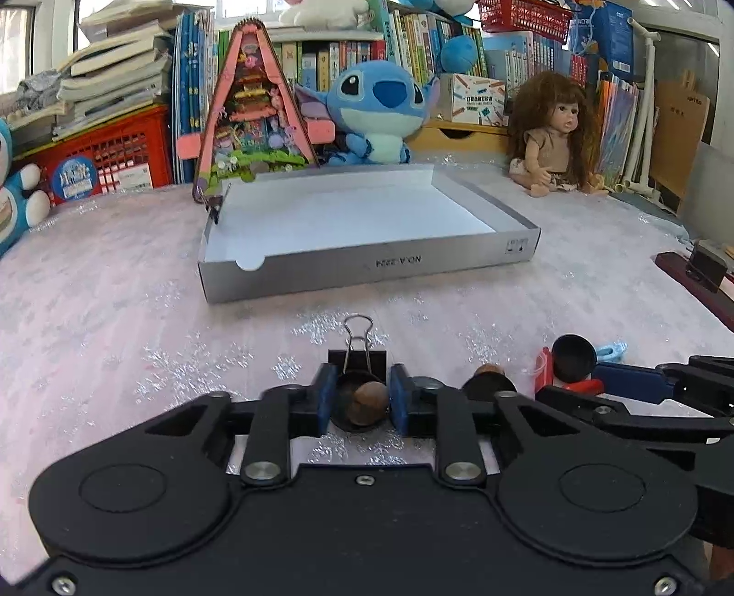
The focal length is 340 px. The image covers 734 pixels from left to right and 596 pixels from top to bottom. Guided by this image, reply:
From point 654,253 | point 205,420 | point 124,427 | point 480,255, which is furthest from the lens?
point 654,253

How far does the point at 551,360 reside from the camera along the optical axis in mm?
193

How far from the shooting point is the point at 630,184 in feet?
2.021

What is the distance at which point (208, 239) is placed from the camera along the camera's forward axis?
0.873ft

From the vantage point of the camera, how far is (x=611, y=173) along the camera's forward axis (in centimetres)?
65.2

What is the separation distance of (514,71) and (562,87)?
12.8cm

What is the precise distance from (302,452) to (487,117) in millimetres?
647

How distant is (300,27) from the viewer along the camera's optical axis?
440mm

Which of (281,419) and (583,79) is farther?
(583,79)

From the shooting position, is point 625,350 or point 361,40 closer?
point 625,350

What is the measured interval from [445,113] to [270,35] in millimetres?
344

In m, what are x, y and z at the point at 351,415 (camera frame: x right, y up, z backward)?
(-0.006, -0.057, -0.147)

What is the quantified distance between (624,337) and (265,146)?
1.535 ft

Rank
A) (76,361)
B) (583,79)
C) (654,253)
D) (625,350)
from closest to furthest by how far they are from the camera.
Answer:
(76,361)
(625,350)
(654,253)
(583,79)

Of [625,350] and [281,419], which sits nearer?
[281,419]

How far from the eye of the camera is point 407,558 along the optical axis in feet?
0.128

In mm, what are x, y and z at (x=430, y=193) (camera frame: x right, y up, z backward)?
(89, 130, -449)

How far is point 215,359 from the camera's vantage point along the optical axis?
7.68 inches

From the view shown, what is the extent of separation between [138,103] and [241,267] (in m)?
0.383

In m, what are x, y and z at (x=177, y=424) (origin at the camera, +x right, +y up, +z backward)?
(-0.049, -0.036, -0.075)

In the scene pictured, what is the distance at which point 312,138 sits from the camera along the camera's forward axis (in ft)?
1.485

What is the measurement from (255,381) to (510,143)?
623 millimetres

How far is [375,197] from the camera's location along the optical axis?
42.8 cm
